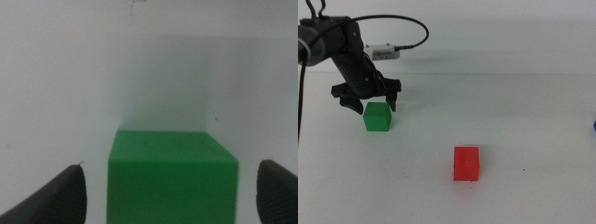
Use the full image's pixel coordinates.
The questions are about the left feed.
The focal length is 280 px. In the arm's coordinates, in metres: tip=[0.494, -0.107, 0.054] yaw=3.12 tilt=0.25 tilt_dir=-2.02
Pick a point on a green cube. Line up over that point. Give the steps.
Green cube: pixel (172, 177)
Where the gripper would land: (173, 181)
Gap right in the picture ≈ -0.001 m
Gap up in the picture ≈ 0.004 m
Picture right, in the arm's axes = (cos(yaw), sin(yaw)) = (cos(3.12), sin(3.12)) = (-1.000, 0.022)
Picture up, in the arm's axes = (-sin(yaw), cos(yaw)) = (-0.022, -1.000)
Move = gap right · picture right + gap up · picture up = -0.001 · (-1.000, 0.022) + 0.004 · (-0.022, -1.000) = (0.001, -0.004) m
New position = tip + move = (0.494, -0.107) + (0.001, -0.004) = (0.495, -0.111) m
Distance to move = √(0.001² + (-0.004)²) = 0.004 m
Lined up before moving (within 0.02 m)? 0.004 < 0.02, so yes
